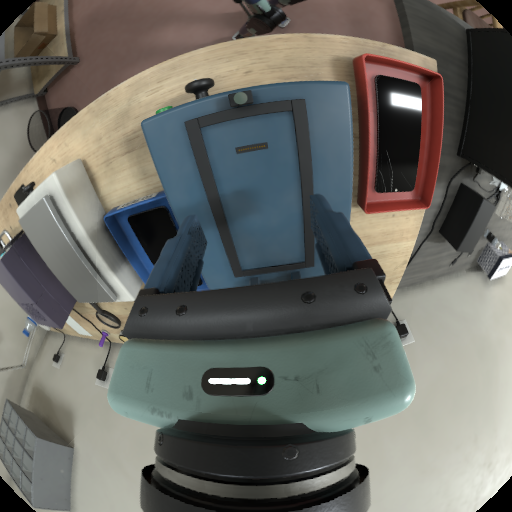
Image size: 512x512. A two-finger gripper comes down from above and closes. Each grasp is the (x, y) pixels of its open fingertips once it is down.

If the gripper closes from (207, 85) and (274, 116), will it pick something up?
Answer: Yes

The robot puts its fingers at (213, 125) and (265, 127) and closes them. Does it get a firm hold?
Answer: No

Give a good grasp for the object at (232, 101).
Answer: [[239, 81], [243, 118]]

